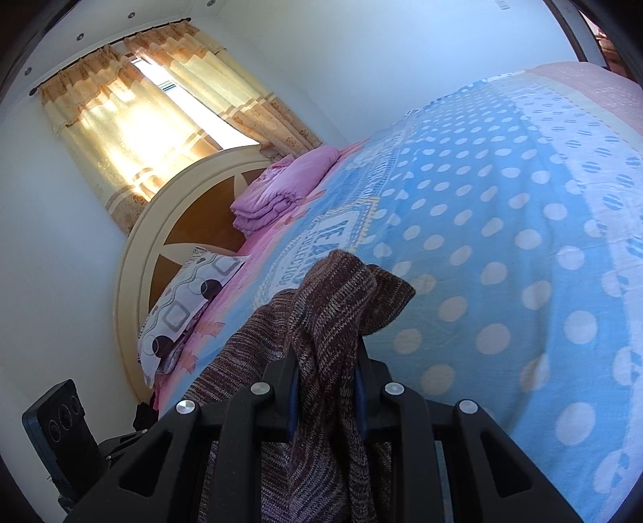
Query: Hey, which is nearer the camera, the headboard at (161, 225) or the point at (496, 203)? Reply in plain English.
Result: The point at (496, 203) is nearer.
Query: Hey, which is nearer the camera, the patterned pillow at (185, 306) or the point at (478, 220)? Reply in plain English.
Result: The point at (478, 220) is nearer.
Query: Hey, which is nearer the camera, the point at (457, 139) or the point at (142, 155)? Reply in plain English.
Result: The point at (457, 139) is nearer.
Query: Hey, which is nearer the camera, the point at (210, 266) or the point at (230, 151)? Reply in plain English.
Result: The point at (210, 266) is nearer.
Query: I want to know how far the point at (332, 120) is from the camera. Reply in plain English.
Result: Roughly 81.4 inches from the viewpoint.
Query: need distance the headboard at (161, 225) to the patterned pillow at (185, 306)
Reply in plain English.
Result: Roughly 21.0 inches.
